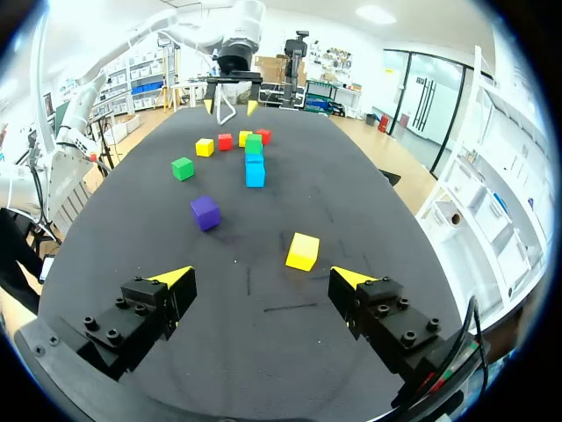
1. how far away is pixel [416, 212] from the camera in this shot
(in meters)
I'd estimate 1.515 m.
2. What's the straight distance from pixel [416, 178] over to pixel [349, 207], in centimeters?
About 276.0 cm, straight-line.
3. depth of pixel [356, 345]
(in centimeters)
I'd say 13.8 cm.
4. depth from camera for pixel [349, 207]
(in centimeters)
That's 30.5 cm.
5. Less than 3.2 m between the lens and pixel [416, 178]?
yes
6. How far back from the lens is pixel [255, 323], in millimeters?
About 157 mm from the camera.
